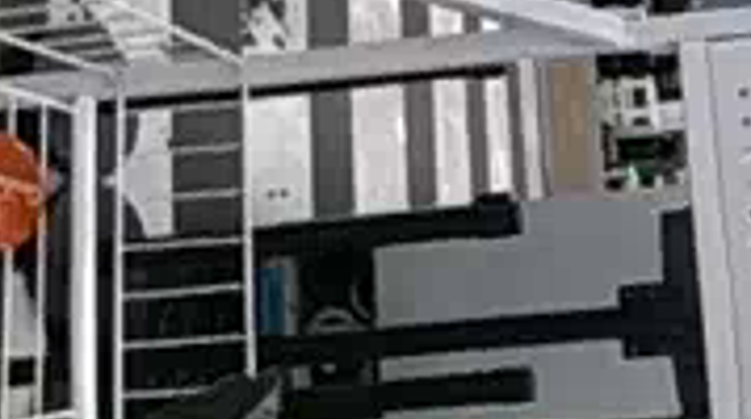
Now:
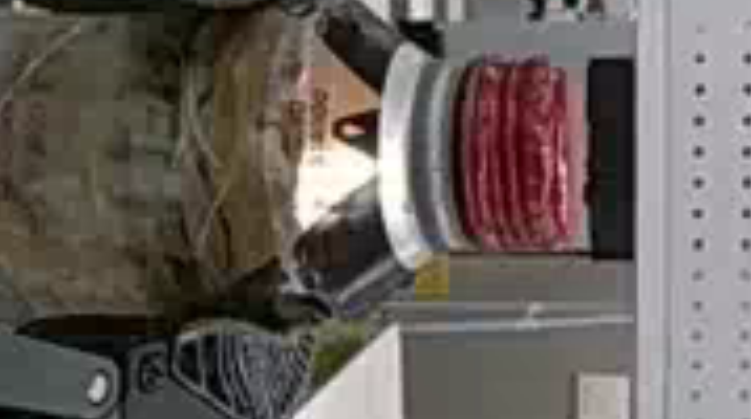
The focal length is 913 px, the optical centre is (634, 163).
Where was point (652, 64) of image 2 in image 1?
[701, 137]
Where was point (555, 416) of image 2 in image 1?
out of view
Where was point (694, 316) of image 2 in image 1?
out of view
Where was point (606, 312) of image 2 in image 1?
out of view
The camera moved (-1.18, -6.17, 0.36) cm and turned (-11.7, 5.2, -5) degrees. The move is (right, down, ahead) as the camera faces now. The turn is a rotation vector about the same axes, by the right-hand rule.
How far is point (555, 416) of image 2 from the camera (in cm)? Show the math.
Same point in image 1: out of view, so can't triangulate
Depth ≈ 220.5 cm
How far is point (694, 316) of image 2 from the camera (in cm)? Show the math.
Same point in image 1: out of view, so can't triangulate
Depth ≈ 47.4 cm
